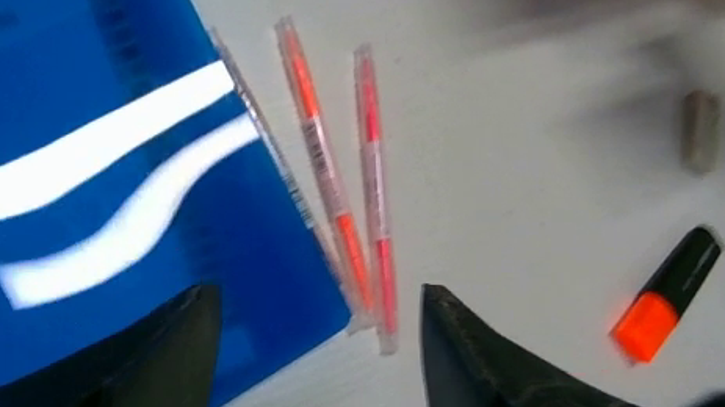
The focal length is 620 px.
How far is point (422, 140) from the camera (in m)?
0.32
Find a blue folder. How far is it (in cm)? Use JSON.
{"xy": [22, 10], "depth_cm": 23.5}
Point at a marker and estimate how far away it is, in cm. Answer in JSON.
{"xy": [370, 124], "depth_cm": 30.7}
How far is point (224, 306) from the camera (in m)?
0.25
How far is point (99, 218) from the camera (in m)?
0.24
